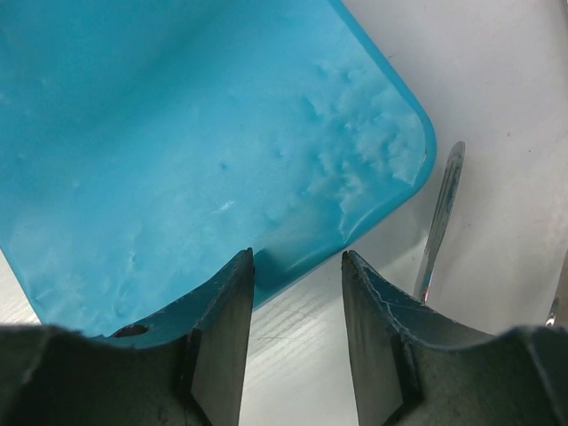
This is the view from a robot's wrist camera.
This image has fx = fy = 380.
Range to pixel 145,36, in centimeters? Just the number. 16.5
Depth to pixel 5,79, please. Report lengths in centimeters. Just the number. 18.1
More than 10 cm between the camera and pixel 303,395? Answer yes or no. Yes
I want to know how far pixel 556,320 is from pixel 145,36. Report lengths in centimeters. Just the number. 23.1
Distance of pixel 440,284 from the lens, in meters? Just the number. 0.197
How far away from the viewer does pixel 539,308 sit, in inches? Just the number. 7.3
